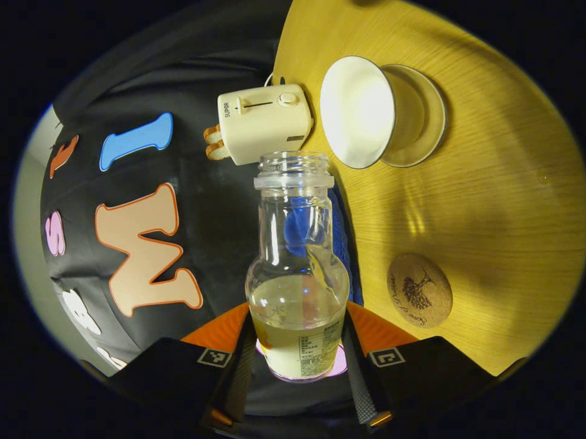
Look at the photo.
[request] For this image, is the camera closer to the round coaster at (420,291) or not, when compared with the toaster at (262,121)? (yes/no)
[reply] Yes
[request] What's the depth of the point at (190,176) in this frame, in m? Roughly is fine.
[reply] About 0.45 m
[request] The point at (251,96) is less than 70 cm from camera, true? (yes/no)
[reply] Yes
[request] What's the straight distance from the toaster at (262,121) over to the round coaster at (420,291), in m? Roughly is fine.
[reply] About 0.35 m
